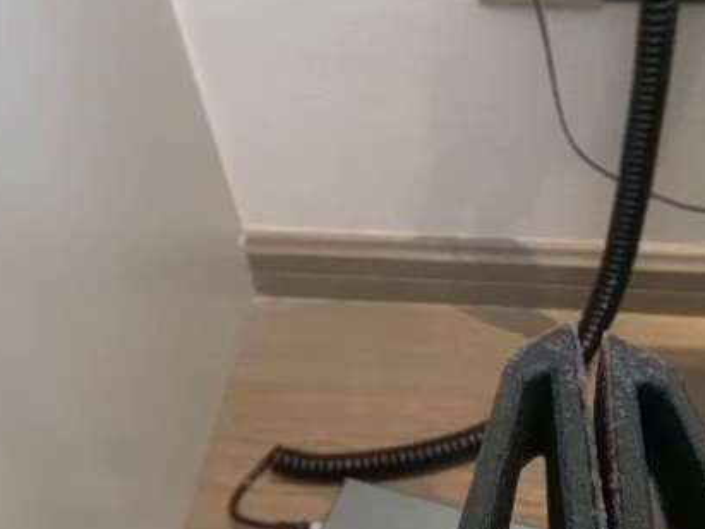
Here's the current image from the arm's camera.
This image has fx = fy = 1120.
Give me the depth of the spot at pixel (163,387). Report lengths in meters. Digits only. 0.865
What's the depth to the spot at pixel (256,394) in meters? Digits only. 0.989
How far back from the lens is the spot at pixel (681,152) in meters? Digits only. 0.875
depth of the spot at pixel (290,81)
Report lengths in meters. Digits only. 0.903
